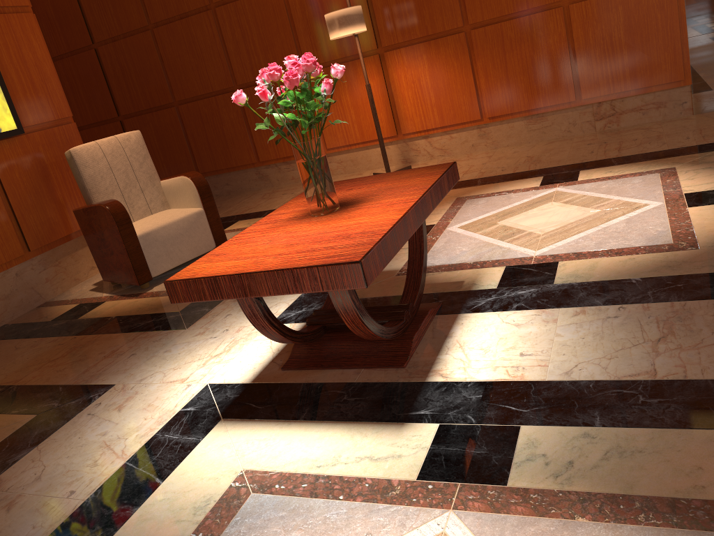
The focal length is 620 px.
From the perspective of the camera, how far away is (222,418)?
7.13ft

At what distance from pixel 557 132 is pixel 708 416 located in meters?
4.08

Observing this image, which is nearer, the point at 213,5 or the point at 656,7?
the point at 656,7

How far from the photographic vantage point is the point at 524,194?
3920 millimetres

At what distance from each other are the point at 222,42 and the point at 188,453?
5008 millimetres

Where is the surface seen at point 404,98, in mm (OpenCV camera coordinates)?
(431, -1328, 5654)

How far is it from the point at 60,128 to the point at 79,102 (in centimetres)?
285

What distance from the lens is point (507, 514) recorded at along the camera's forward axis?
143 centimetres

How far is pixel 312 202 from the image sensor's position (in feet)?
7.70

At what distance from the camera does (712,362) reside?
1.78 m

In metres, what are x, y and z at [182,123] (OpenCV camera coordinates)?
(-1.89, -1.30, 6.68)

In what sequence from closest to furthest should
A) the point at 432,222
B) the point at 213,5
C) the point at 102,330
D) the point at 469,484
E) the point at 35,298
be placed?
the point at 469,484, the point at 102,330, the point at 432,222, the point at 35,298, the point at 213,5

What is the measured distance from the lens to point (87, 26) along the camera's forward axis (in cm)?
671

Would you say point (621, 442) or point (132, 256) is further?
point (132, 256)

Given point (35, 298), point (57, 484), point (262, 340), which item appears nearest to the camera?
point (57, 484)

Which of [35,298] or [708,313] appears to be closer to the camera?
[708,313]

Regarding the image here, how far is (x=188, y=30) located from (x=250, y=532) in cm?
565

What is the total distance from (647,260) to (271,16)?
14.6 ft

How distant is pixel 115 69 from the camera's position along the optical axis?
6.74m

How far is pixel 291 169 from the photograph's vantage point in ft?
21.1

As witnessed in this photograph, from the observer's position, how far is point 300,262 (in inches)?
73.2

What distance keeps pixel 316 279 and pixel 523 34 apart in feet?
13.3

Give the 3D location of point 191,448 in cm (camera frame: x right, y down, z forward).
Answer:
(-55, 68, 204)
